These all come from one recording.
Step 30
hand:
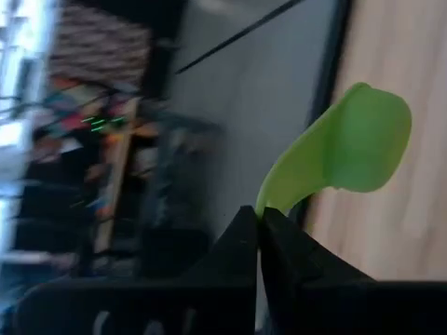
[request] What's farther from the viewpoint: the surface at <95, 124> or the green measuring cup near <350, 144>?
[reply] That's the surface at <95, 124>.
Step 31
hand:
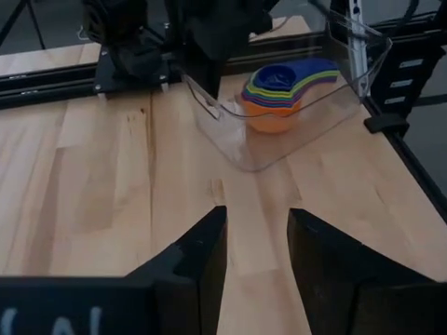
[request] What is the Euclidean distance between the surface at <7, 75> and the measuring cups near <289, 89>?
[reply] roughly 0.51 meters
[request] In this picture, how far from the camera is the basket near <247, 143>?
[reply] Somewhere near 0.43 meters.
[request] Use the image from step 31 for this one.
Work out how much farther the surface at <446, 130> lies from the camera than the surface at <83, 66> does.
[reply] 1.06 meters more distance.
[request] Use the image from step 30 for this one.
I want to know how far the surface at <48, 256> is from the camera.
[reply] Depth: 3.15 meters.
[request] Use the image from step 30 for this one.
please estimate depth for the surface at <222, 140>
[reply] It's about 2.82 meters away.
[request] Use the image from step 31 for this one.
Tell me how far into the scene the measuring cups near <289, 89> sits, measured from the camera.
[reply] The camera is 0.40 meters from the measuring cups near <289, 89>.
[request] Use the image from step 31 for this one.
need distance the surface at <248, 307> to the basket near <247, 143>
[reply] ~0.22 meters
